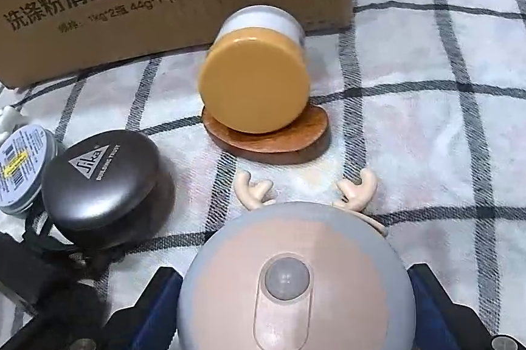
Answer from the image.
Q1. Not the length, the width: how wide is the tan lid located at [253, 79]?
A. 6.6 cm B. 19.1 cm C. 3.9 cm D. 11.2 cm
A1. C

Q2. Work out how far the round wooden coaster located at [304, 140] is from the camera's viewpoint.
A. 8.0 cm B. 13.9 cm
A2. B

